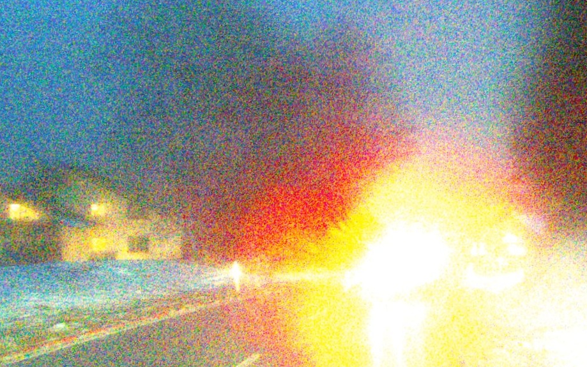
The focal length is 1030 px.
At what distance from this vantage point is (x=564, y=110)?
35565 mm

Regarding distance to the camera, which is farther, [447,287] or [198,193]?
[198,193]

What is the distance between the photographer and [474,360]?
14550 mm

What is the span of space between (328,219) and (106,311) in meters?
45.8

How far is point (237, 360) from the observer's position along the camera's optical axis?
1413 cm

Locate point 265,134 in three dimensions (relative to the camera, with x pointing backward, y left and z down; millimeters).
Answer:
(-52194, 1372, -2318)

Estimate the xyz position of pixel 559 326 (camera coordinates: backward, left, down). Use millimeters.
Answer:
(-20669, -5431, 2774)

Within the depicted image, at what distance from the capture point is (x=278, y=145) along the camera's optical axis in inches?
2047

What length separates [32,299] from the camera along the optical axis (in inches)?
899

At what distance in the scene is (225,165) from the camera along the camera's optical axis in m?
54.4

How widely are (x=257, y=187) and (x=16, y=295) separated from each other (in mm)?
30444

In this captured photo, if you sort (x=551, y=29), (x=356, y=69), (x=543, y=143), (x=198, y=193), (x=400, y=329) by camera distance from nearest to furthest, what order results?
1. (x=400, y=329)
2. (x=551, y=29)
3. (x=543, y=143)
4. (x=198, y=193)
5. (x=356, y=69)

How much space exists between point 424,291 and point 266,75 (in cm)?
2284

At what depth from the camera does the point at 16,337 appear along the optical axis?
598 inches

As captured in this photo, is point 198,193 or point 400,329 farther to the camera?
point 198,193

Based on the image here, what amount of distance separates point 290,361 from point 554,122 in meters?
29.2

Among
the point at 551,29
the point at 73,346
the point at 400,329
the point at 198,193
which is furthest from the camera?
the point at 198,193

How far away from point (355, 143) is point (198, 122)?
31.3 ft

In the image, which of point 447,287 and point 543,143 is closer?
point 447,287

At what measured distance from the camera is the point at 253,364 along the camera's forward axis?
14.1 meters

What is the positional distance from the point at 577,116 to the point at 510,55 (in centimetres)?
311

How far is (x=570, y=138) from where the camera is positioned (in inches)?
1413

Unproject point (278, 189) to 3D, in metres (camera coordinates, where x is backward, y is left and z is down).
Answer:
(-53.11, 0.75, 0.33)
